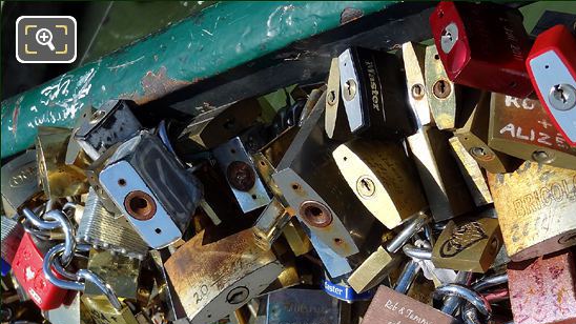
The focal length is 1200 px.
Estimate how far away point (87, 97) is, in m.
0.627
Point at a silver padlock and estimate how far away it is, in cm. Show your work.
Pixel: (150, 188)
Edge pixels: (124, 142), (179, 239)
Size in pixels = √((179 − 124)² + (239 − 142)²) = 112 px
Real size ≈ 4.9 cm
Distance = focal length × real size / size in pixels = 1200 × 4.9 / 112 = 52.5 cm
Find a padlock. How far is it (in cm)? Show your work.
Pixel: (322, 190)
Edge pixels: (296, 134), (351, 254)
Size in pixels = √((351 − 296)² + (254 − 134)²) = 132 px
Real size ≈ 5.5 cm
Distance = focal length × real size / size in pixels = 1200 × 5.5 / 132 = 50.0 cm
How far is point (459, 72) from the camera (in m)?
0.442
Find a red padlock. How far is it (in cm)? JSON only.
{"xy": [566, 85], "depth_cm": 43.0}
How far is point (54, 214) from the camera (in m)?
0.617
